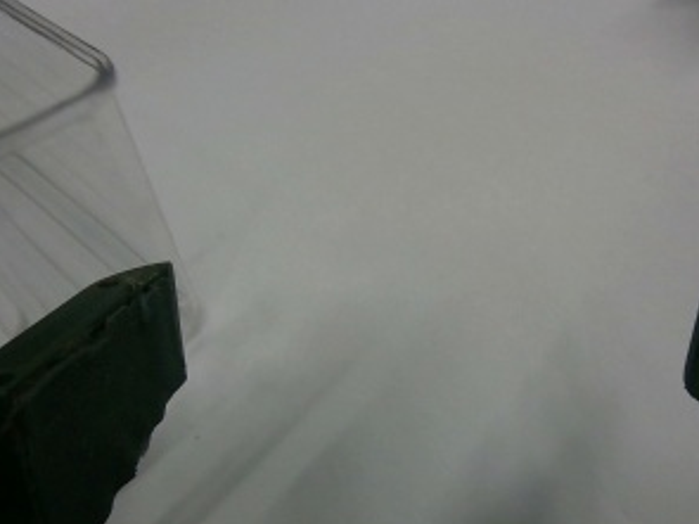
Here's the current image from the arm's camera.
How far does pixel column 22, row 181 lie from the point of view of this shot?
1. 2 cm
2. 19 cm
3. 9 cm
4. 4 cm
2
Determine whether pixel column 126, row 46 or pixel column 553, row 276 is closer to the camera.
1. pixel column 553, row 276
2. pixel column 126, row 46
1
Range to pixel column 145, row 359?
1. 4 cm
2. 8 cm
2
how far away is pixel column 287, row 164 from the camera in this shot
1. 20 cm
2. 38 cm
1
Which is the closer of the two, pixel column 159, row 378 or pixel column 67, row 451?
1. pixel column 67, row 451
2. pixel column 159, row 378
1
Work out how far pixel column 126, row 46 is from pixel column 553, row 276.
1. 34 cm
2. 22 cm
2
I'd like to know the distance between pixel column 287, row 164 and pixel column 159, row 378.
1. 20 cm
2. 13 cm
2
